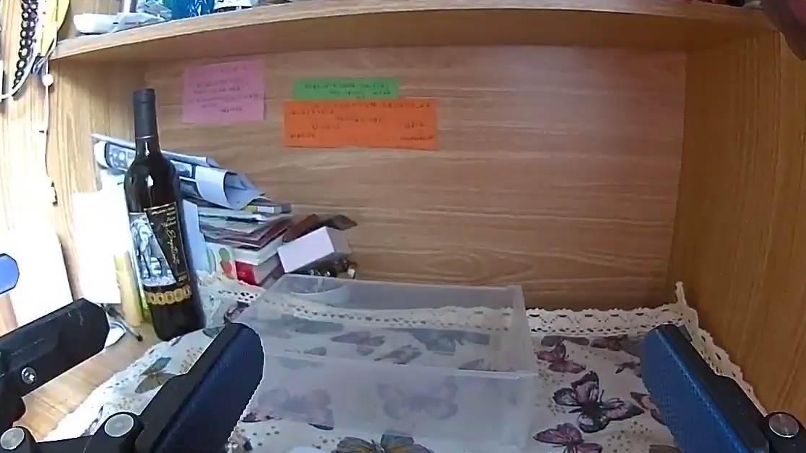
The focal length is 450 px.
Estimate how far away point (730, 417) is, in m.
0.064
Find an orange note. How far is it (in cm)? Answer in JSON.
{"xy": [376, 122], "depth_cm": 55.0}
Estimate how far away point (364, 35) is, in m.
0.439
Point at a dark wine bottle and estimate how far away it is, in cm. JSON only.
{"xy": [150, 180], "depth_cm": 40.1}
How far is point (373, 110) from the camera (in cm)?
54.7
